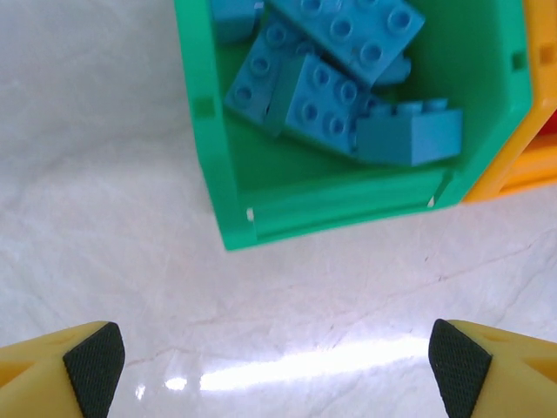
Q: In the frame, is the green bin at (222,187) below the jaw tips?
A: no
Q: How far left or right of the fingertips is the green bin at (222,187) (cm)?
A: left: 1.9
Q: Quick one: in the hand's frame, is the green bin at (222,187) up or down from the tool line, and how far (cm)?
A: up: 2.5
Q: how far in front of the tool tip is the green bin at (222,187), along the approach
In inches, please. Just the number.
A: 1.8
